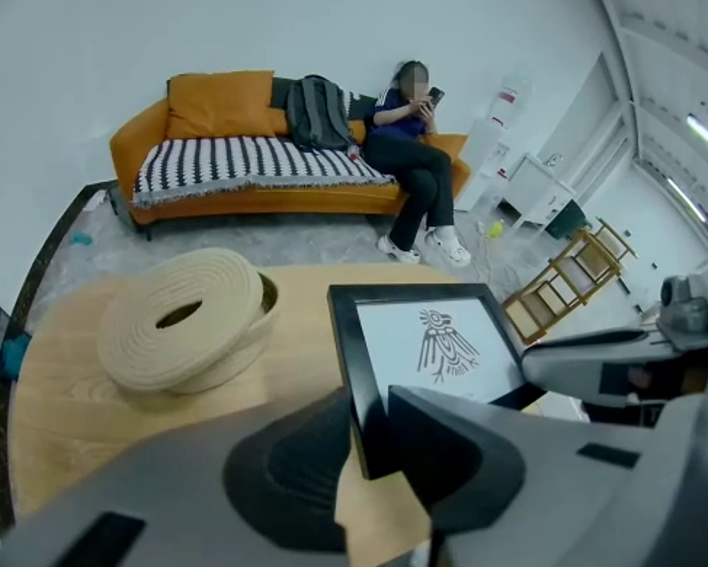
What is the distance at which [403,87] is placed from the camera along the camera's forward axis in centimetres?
105.2

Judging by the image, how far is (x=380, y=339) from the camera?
12.6 cm

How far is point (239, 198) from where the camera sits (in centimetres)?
79.9

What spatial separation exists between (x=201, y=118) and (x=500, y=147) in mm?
2044

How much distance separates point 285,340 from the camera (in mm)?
324

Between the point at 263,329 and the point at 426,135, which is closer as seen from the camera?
the point at 263,329

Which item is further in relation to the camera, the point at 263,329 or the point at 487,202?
the point at 487,202

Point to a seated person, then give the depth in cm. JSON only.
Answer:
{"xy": [410, 154], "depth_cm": 92.1}

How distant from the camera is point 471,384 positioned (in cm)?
12.7

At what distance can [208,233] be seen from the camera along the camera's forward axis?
95.8 centimetres

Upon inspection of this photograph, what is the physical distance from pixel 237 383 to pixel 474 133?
2.129m

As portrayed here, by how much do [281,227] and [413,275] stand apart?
86.2 cm

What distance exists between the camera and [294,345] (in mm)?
324

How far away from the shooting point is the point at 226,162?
728 millimetres

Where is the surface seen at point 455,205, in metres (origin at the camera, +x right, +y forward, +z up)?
(0.939, 1.842, 0.723)

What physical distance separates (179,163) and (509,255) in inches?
94.06

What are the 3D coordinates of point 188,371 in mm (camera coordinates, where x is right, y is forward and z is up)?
(-161, 178, -85)

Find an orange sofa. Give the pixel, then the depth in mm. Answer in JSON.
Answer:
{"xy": [263, 205], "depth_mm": 879}
